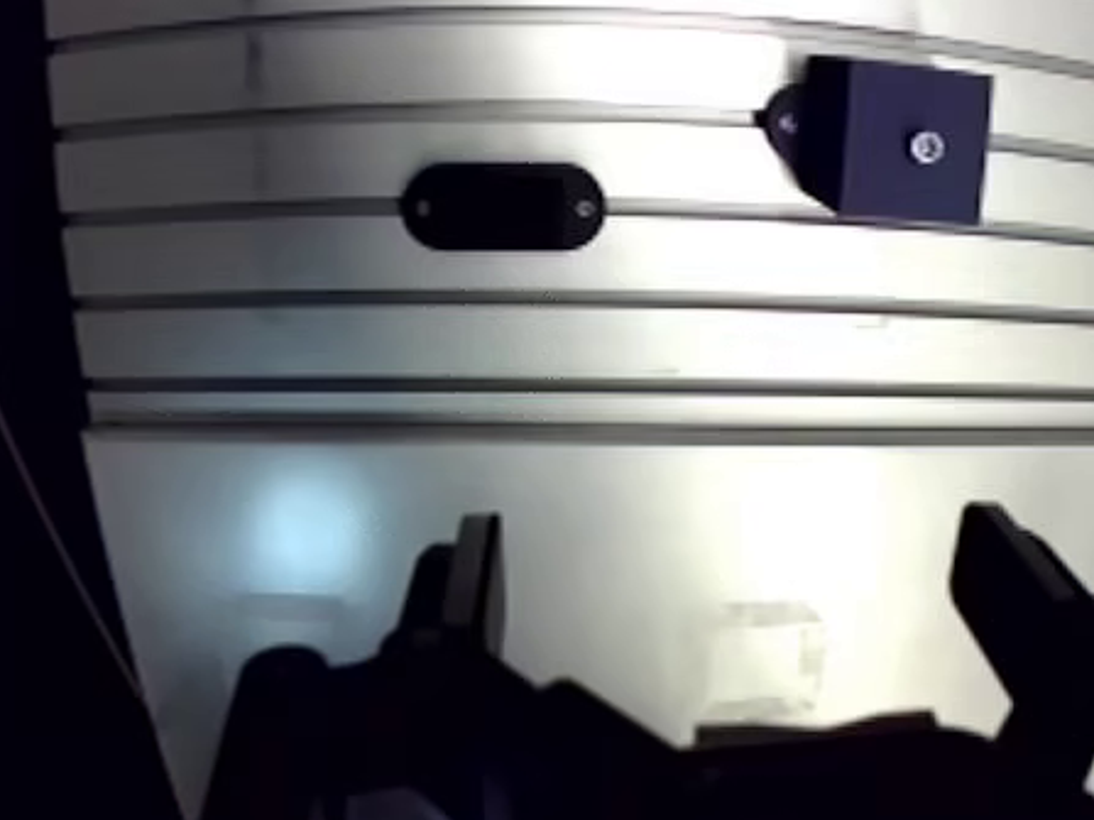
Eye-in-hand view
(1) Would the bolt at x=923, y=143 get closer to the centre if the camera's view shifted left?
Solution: no
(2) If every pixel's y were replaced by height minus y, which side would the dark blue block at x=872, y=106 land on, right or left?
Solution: right
